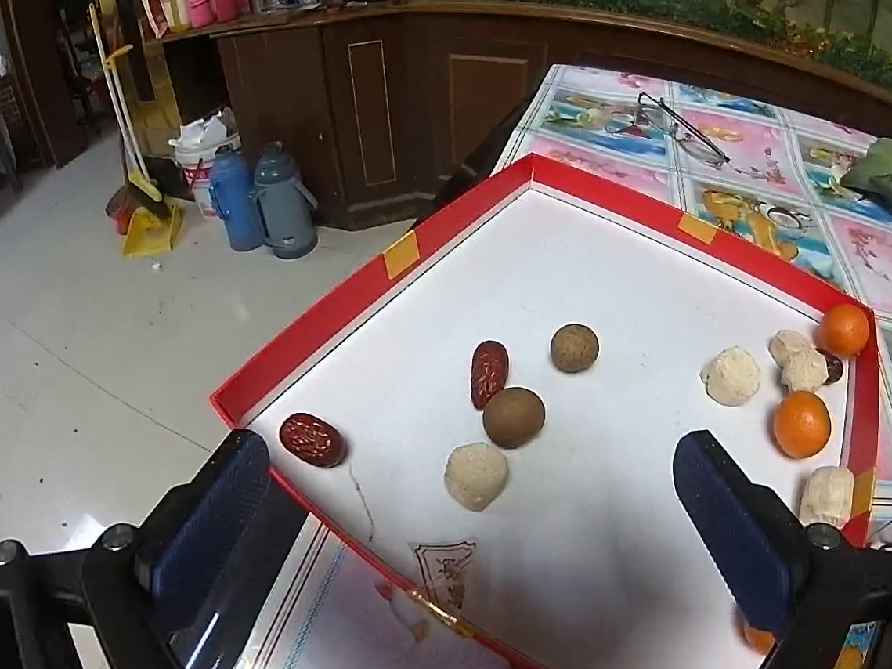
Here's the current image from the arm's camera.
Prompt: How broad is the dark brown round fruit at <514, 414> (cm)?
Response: 2.4 centimetres

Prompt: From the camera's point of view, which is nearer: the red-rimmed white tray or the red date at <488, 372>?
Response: the red-rimmed white tray

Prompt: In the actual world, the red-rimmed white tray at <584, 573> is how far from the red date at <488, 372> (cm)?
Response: 8.9 centimetres

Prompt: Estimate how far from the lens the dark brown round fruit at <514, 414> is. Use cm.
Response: 17.9 centimetres

